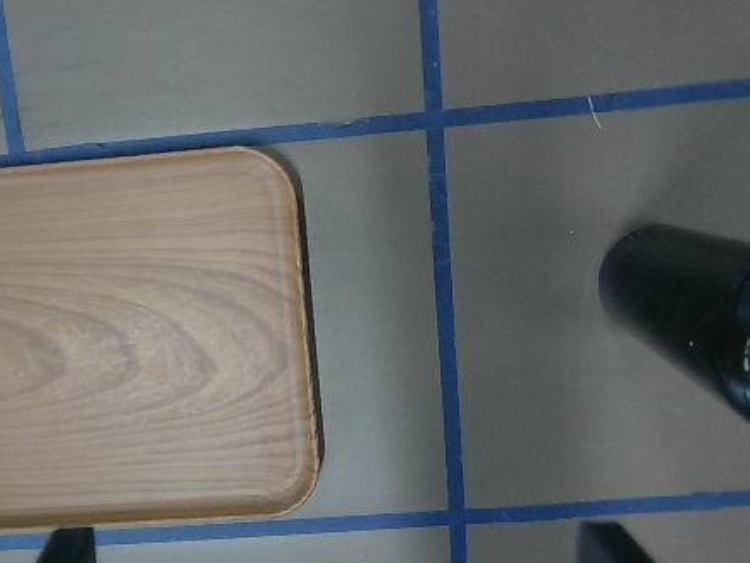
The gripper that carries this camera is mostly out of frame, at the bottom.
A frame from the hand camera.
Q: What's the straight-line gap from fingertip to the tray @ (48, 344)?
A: 35.3 centimeters
